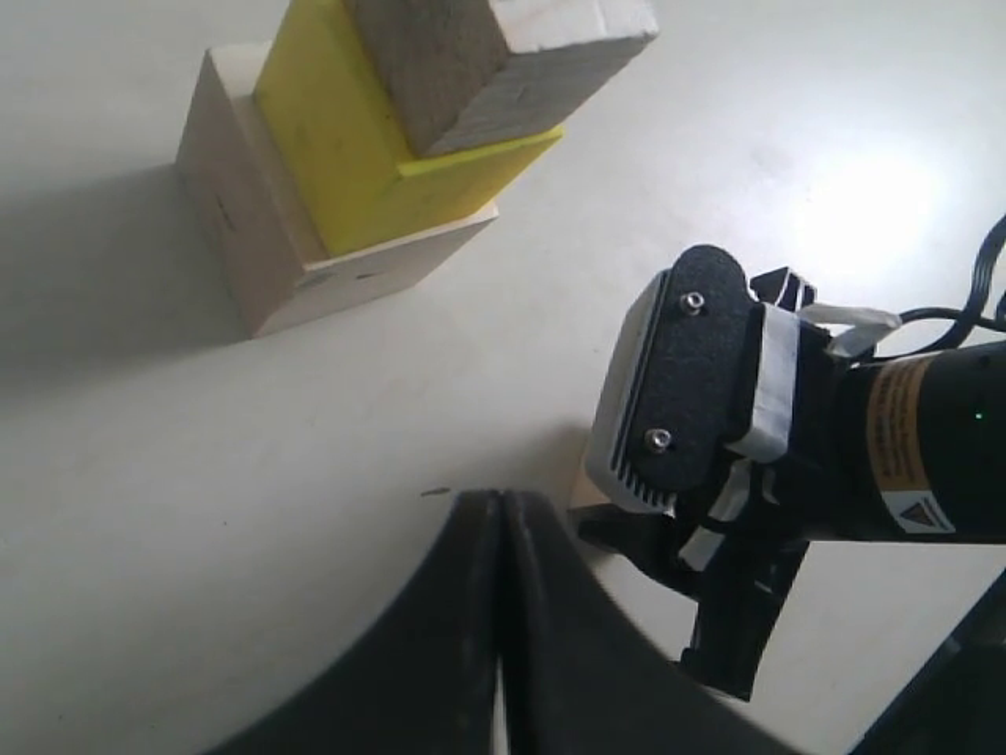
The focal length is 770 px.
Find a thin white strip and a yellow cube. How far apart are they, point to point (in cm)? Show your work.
Thin white strip: pixel (766, 441), depth ≈ 23.0 cm
Yellow cube: pixel (365, 187), depth ≈ 21.7 cm
Gap across the image ≈ 13.7 cm
Depth gap = 23.0 − 21.7 = 1.3 cm
Total distance = √(gap across the image² + depth gap²) = √(13.7² + 1.3²) = 13.8 cm
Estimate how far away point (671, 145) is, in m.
0.47
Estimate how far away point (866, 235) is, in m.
0.54
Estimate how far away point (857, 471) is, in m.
0.23
